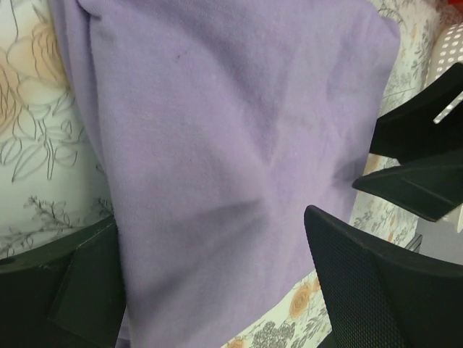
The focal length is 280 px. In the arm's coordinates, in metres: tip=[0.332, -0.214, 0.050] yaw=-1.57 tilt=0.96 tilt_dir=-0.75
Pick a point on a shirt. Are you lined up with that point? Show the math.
Shirt: at (217, 130)
Where the gripper would land, going straight down: (217, 209)
Error right in the image ≈ 0.000 m
Error up in the image ≈ 0.041 m
Image right, in the arm's axes = (cos(yaw), sin(yaw)) = (cos(-1.57), sin(-1.57)) = (0.001, -1.000)
Image up, in the arm's axes = (-sin(yaw), cos(yaw)) = (1.000, 0.001)
Move = error right × image right + error up × image up = 0.000 × (0.001, -1.000) + 0.041 × (1.000, 0.001) = (0.041, 0.000) m
Goal = tip + move = (0.332, -0.214) + (0.041, 0.000) = (0.373, -0.214) m
Distance to move = √(0.041² + 0.000²) = 0.041 m
Lined up (within 0.02 m)? 0.041 ≥ 0.02, so no
